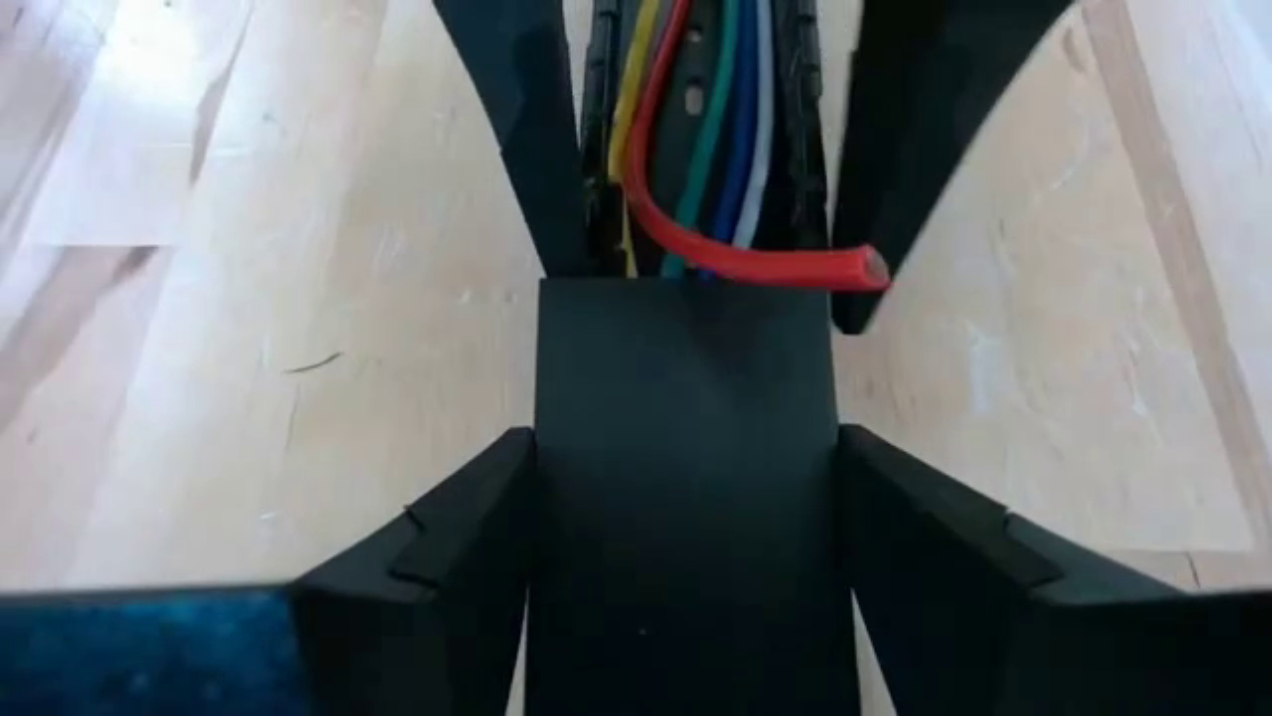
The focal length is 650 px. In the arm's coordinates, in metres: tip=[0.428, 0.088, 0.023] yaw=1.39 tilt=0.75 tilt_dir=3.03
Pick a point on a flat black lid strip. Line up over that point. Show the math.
Flat black lid strip: pixel (686, 478)
Going straight down, the gripper lands at: (693, 465)
Offset right in the image ≈ -0.001 m
Offset up in the image ≈ -0.004 m
Image right, in the arm's axes = (cos(yaw), sin(yaw)) = (cos(1.39), sin(1.39)) = (0.180, 0.984)
Image up, in the arm's axes = (-sin(yaw), cos(yaw)) = (-0.984, 0.180)
Move = offset right × image right + offset up × image up = -0.001 × (0.180, 0.984) + (-0.004) × (-0.984, 0.180) = (0.004, -0.002) m
New position = tip + move = (0.428, 0.088) + (0.004, -0.002) = (0.432, 0.086) m
Distance to move = √(0.004² + (-0.002)²) = 0.004 m
Lined up already (within 0.02 m)? 0.004 < 0.02, so yes
